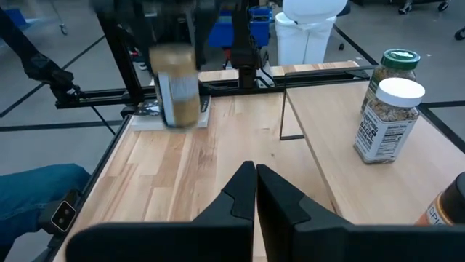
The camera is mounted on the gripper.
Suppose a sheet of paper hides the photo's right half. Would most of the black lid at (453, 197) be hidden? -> yes
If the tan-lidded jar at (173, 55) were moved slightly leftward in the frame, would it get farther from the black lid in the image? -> yes
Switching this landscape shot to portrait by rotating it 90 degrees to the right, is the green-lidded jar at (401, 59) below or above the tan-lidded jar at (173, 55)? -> below
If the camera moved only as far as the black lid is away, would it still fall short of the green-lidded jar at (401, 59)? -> yes
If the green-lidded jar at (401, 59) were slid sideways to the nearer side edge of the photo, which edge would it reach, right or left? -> right
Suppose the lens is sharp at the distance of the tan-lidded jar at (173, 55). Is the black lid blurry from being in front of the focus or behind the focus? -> in front of the focus
